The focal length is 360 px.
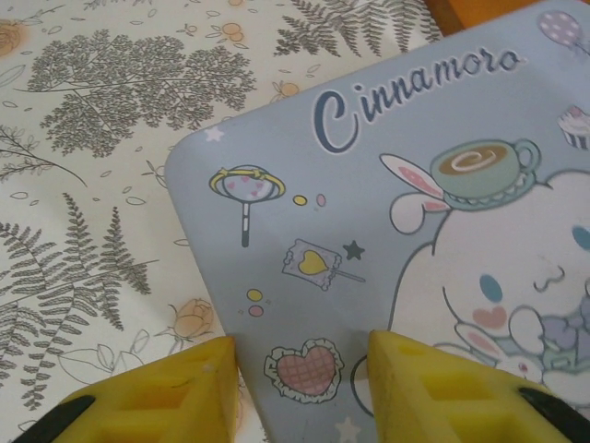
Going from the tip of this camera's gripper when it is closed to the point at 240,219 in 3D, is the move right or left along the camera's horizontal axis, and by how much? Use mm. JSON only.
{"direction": "left", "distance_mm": 19}

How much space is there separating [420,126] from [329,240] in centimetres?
4.9

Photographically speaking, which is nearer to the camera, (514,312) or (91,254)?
(514,312)

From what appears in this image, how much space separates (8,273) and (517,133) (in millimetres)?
226

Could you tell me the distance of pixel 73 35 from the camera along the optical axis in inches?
8.71

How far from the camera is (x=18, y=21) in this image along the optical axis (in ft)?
0.73

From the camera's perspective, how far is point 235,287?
10.6 cm

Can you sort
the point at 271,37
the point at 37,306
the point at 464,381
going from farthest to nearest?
1. the point at 271,37
2. the point at 37,306
3. the point at 464,381

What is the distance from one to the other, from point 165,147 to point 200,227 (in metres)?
0.11

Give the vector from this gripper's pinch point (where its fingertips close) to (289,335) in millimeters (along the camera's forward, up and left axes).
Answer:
(9, 2, 4)

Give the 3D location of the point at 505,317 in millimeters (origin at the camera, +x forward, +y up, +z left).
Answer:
(106, -29, -62)

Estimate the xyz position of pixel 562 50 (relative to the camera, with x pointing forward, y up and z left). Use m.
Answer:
(0.126, 0.061, -0.093)

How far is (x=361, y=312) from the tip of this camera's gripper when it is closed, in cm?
2.2

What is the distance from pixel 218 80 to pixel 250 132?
11.6 cm

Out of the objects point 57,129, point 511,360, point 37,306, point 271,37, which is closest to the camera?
point 511,360

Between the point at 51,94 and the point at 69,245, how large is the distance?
95 mm

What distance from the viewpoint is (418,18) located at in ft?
0.77

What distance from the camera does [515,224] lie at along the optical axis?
112 mm

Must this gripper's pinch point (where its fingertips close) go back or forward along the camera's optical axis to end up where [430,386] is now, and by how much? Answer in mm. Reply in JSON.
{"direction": "back", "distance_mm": 22}

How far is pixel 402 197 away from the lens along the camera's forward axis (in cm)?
11.3

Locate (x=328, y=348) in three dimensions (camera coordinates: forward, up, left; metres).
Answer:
(0.103, -0.036, -0.009)

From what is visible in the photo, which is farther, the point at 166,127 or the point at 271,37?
the point at 271,37

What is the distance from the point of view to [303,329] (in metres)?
0.10

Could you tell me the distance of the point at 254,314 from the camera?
4.10 inches

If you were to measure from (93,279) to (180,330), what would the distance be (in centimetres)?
5.0

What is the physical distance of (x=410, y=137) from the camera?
4.62 inches

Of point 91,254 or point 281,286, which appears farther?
point 91,254
